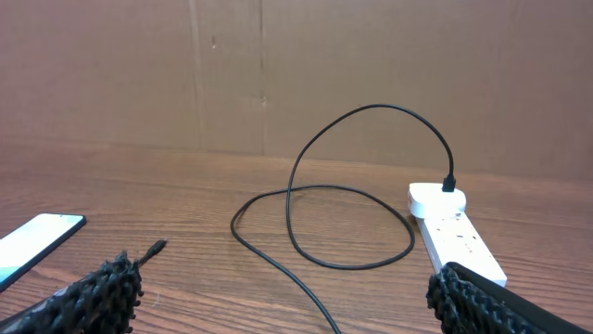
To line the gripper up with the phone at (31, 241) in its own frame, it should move 33.6 cm left and 17.5 cm down.
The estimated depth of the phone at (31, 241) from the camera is 38.0 cm.
